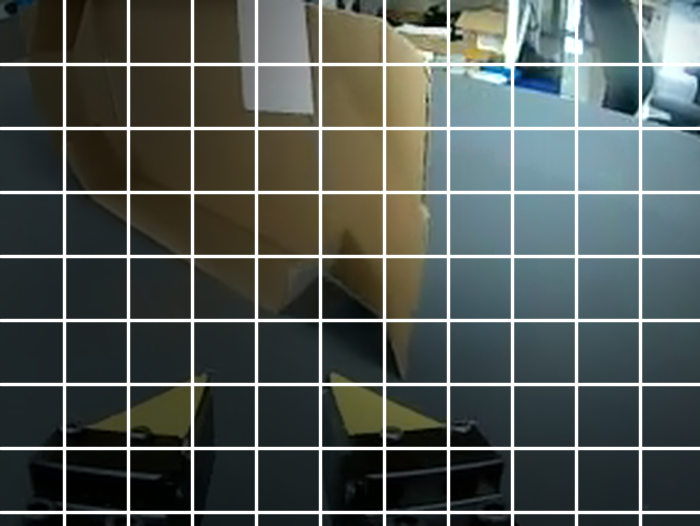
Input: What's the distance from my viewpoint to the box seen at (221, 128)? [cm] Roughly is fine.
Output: Approximately 26cm.
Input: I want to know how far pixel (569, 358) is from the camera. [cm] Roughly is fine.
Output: Looks like 22cm.
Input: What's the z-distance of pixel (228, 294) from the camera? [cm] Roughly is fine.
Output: It's 26cm away.
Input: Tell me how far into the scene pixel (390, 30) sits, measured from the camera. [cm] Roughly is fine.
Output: I'd say 16cm.
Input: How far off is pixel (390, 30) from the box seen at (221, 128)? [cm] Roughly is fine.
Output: Straight line: 13cm.
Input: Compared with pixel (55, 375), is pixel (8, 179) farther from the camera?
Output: yes
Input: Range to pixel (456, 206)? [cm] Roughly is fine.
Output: Maybe 33cm.
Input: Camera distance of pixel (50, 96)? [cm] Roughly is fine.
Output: I'd say 31cm.
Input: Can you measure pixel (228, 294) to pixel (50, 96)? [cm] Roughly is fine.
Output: 21cm
